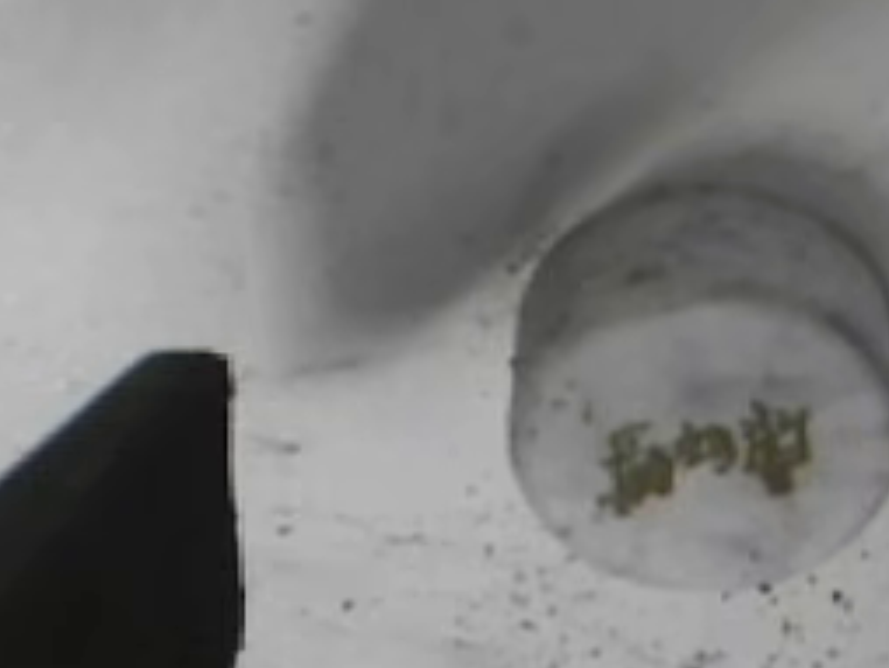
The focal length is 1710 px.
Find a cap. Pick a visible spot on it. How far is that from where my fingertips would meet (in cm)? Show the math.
Where the fingertips would meet: pixel (685, 474), depth ≈ 12.1 cm
Cap: pixel (705, 386), depth ≈ 11.8 cm
Forward = object depth - fingertip depth = 11.8 - 12.1 = -0.3 cm
Right of the fingertips ≈ 0.1 cm
Down from the fingertips ≈ -0.7 cm
Distance = √(forward² + right² + down²) = √((-0.3)² + 0.1² + (-0.7)²) = 0.8 cm
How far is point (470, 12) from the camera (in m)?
0.116
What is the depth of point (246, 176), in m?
0.123
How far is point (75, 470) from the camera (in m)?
0.098
